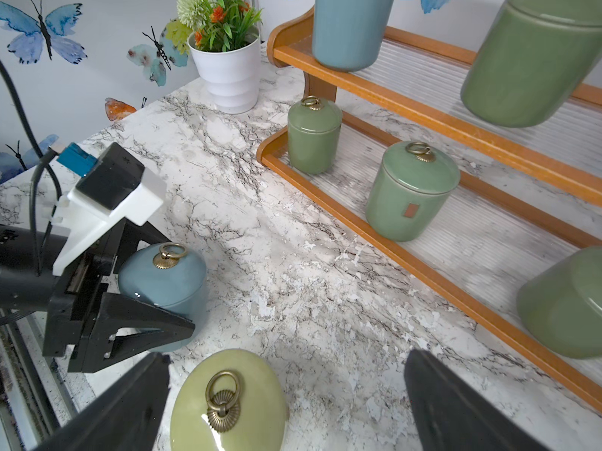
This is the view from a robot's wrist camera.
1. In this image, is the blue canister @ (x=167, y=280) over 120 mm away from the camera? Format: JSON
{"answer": true}
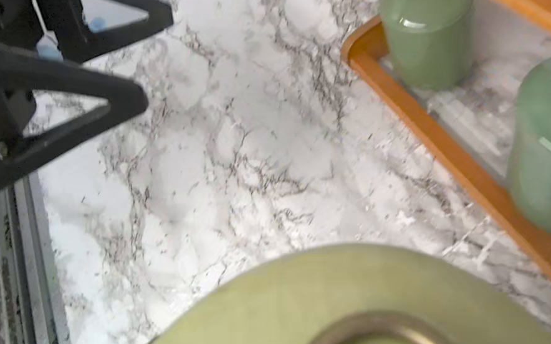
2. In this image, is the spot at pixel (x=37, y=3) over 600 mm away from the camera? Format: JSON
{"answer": false}
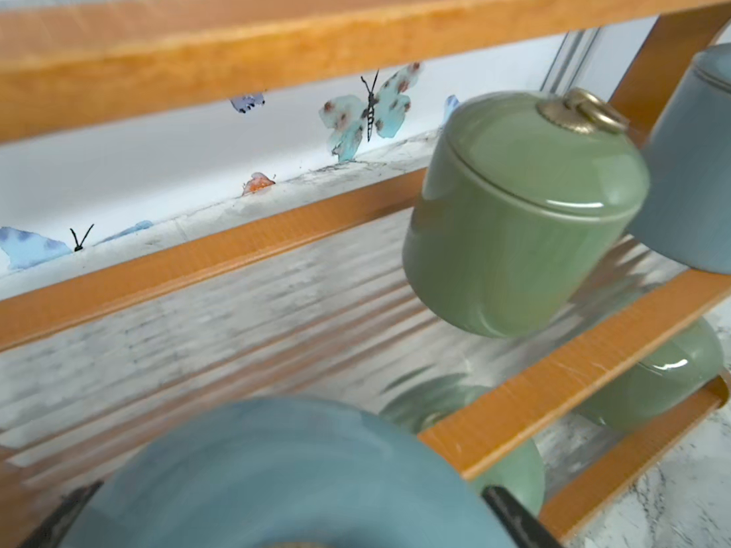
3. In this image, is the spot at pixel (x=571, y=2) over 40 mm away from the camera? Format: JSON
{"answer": true}
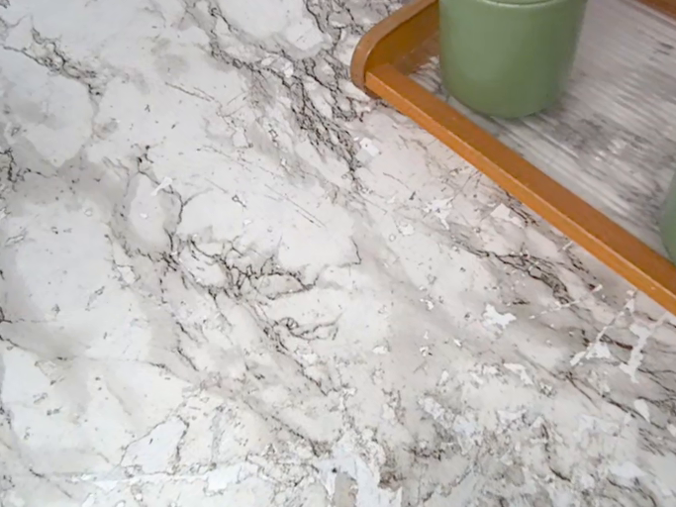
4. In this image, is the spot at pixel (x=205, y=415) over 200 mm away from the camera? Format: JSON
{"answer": true}
